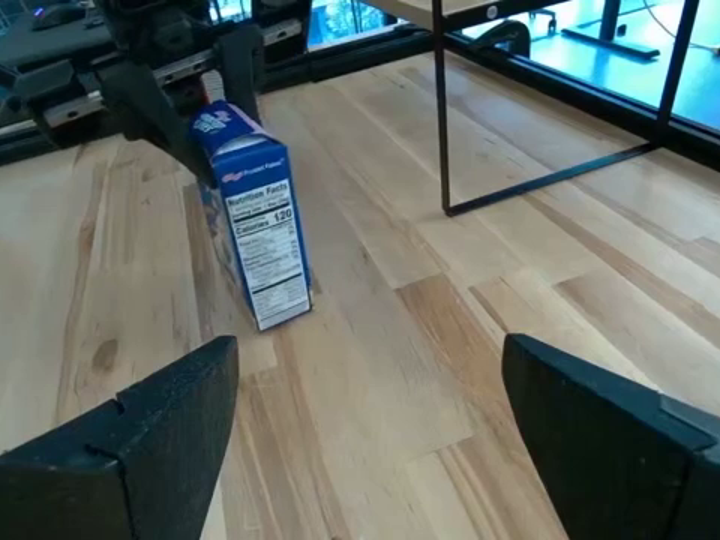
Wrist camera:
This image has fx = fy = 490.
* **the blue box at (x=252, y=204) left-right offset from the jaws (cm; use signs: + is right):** -5
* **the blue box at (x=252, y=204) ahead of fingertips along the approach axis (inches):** 6
